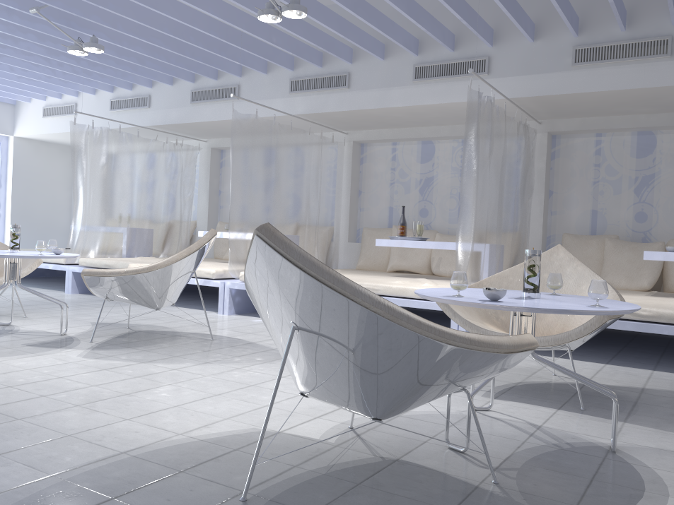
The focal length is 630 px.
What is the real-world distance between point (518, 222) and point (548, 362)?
3511mm

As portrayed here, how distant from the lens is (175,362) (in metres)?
3.46

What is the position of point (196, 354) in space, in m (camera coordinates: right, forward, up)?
(-0.83, 3.72, -0.61)

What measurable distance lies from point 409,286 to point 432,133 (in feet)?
8.52

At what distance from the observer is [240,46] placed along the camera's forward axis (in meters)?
5.77

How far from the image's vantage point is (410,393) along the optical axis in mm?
1719

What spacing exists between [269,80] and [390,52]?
4.70ft

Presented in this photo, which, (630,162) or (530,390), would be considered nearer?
(530,390)

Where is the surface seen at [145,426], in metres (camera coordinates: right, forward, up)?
(-0.70, 2.30, -0.64)

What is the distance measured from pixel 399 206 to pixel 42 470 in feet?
18.7

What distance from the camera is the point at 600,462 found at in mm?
2153

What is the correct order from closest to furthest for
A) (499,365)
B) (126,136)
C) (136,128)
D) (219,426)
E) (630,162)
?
(499,365)
(219,426)
(630,162)
(126,136)
(136,128)

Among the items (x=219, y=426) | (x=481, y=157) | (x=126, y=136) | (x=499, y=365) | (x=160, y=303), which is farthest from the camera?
(x=126, y=136)

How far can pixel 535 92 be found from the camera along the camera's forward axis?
5.23 meters

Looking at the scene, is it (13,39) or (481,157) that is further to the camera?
(13,39)

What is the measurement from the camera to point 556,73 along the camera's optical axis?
16.9 feet

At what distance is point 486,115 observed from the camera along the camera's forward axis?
4746mm

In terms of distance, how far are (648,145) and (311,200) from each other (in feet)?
11.0

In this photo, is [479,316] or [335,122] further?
[335,122]

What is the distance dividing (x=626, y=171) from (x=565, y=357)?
8.43 feet

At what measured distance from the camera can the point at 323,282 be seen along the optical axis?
1626mm

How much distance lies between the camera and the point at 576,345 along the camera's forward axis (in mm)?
3066

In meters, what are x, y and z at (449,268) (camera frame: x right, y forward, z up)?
(1.14, 6.37, -0.16)
